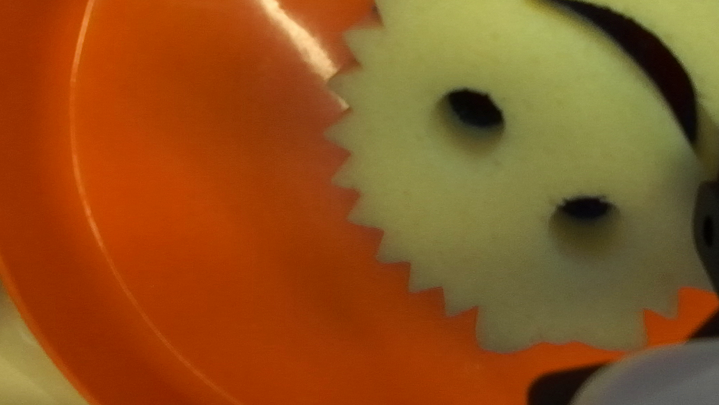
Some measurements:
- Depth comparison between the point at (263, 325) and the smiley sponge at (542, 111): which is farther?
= point at (263, 325)
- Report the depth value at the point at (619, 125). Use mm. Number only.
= 147
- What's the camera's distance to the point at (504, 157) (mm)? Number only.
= 160
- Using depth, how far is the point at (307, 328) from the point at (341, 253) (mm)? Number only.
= 31
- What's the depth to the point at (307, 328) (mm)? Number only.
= 242
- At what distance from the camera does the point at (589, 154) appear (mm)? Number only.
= 153
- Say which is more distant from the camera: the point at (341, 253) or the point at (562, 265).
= point at (341, 253)
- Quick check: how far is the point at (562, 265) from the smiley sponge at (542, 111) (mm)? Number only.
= 40
